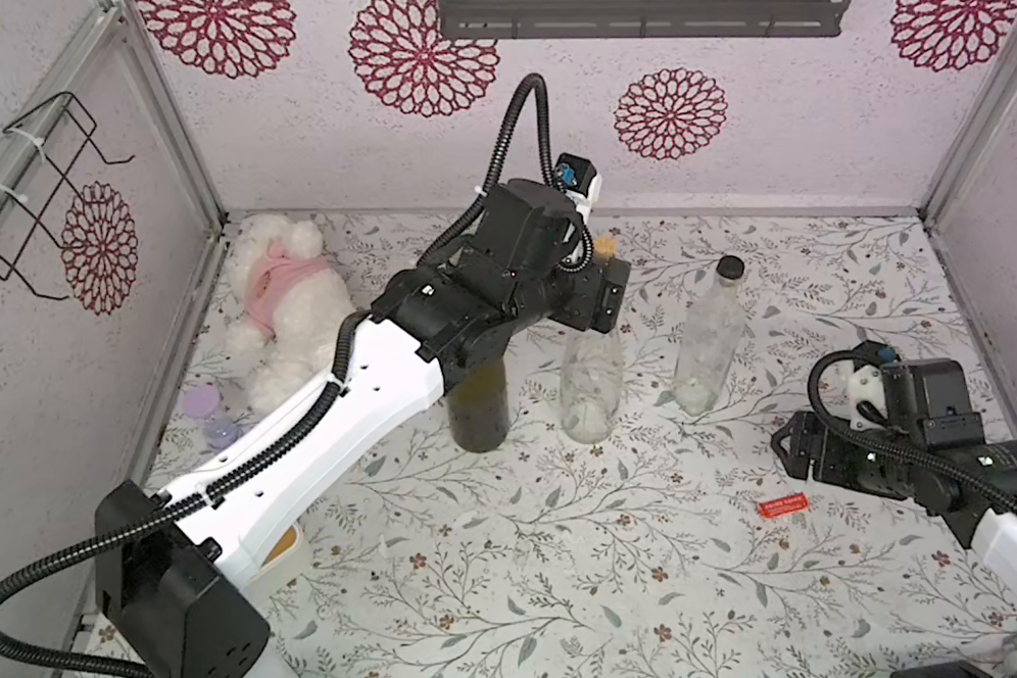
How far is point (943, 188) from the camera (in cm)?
122.2
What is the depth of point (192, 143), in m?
1.155
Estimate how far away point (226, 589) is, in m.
0.417
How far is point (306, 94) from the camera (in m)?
1.106
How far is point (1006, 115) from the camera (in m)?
1.097
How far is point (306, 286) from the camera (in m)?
1.024
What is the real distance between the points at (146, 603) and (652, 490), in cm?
61.2
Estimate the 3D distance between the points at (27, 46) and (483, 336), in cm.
67.0
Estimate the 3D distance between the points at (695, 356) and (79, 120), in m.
0.777
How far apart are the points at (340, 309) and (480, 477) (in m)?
0.278
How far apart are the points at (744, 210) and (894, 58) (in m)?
0.317
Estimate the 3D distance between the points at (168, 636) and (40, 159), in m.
0.597
